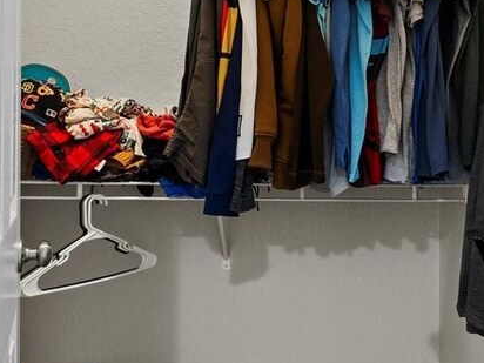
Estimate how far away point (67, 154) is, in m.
1.76
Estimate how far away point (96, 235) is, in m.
1.75
